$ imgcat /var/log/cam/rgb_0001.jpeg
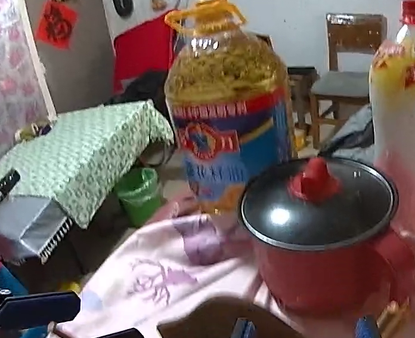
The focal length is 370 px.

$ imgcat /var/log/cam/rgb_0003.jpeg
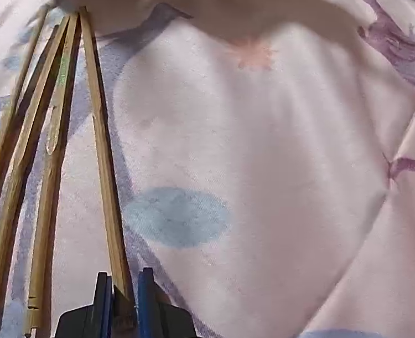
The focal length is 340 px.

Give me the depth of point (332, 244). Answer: 13 cm.
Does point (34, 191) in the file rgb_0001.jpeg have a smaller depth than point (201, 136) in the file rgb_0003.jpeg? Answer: No.
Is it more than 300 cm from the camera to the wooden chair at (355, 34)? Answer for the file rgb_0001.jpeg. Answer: No.
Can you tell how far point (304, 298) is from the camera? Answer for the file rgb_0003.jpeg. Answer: 12 cm.
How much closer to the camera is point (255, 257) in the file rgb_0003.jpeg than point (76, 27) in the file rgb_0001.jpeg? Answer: 258 cm.
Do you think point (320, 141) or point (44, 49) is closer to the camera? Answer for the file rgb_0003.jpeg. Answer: Point (320, 141).
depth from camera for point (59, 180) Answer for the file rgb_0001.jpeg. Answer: 159 cm.
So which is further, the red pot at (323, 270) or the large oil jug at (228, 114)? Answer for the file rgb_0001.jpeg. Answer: The large oil jug.
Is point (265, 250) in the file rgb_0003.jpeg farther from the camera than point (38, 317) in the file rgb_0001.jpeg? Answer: No.
